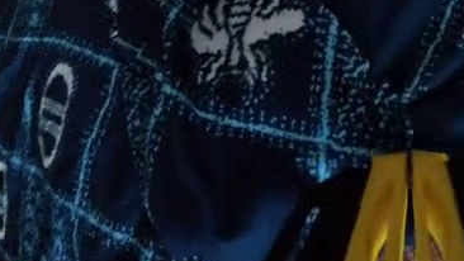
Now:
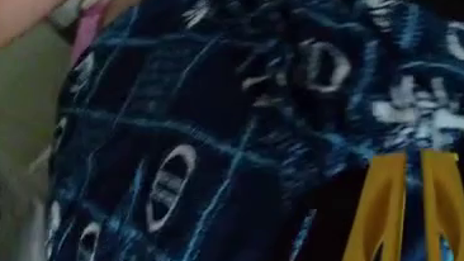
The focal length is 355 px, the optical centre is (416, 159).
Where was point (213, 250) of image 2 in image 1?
[102, 184]
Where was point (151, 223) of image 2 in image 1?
[44, 157]
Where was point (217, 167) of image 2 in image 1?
[96, 86]
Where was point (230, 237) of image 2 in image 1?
[116, 168]
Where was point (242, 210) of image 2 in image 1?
[125, 136]
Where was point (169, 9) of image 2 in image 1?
out of view
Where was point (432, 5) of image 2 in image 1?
out of view
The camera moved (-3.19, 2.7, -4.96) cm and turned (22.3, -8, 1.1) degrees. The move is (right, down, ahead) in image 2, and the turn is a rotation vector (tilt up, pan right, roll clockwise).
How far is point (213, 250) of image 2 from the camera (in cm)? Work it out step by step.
Same point in image 1: (102, 184)
Lens distortion: too large to triangulate
Depth ≈ 24.6 cm
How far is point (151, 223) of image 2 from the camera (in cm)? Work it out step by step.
Same point in image 1: (44, 157)
Lens distortion: too large to triangulate
Depth ≈ 26.3 cm
